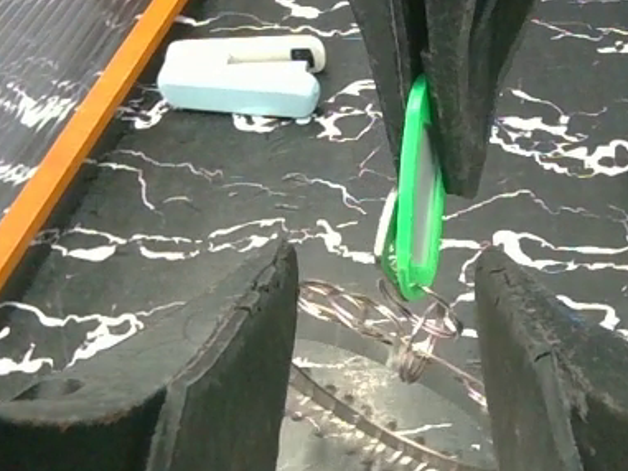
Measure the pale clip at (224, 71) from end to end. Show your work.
Physical span ≈ 10.2 cm
Edge pixels: (162, 67), (317, 78)
Span in the image = sqrt((317 - 162)^2 + (78 - 67)^2) = 155 px
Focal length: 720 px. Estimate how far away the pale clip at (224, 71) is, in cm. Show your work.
Depth = focal length * physical span / span in the image = 720 * 10.2 / 155 = 47.4 cm
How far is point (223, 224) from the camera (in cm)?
41.9
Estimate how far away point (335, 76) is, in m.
0.483
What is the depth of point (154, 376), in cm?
7.8
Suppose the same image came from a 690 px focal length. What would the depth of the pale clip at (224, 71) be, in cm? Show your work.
Depth = focal length * physical span / span in the image = 690 * 10.2 / 155 = 45.4 cm
